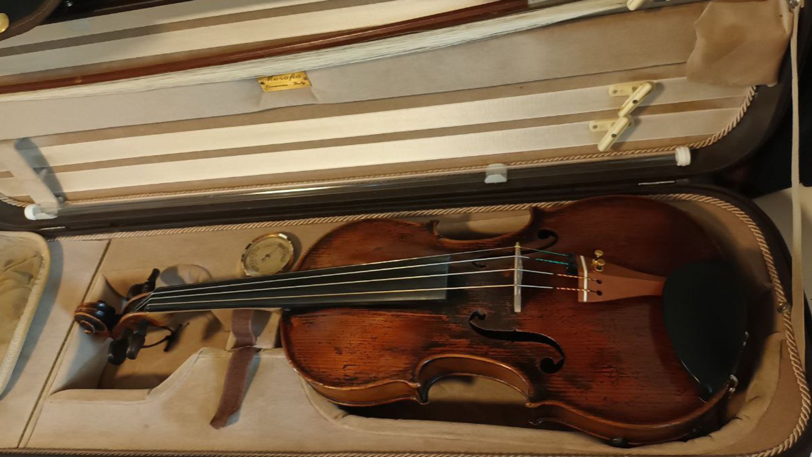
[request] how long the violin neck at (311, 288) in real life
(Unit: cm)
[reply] 26.6cm
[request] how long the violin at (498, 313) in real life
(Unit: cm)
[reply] 52.3cm
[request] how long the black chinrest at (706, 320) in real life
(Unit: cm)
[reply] 9.3cm
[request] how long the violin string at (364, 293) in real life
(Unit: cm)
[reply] 36.0cm
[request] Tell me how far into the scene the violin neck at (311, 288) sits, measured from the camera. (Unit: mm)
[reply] 515mm
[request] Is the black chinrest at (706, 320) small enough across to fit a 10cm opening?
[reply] Yes
